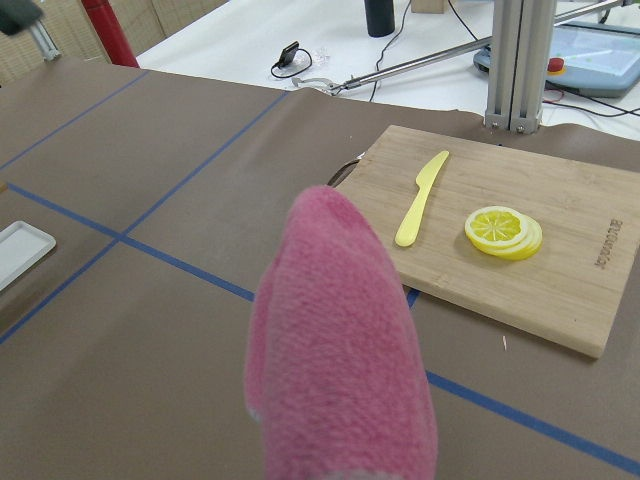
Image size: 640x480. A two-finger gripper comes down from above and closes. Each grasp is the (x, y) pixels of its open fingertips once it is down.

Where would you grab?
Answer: [[455, 234], [551, 243]]

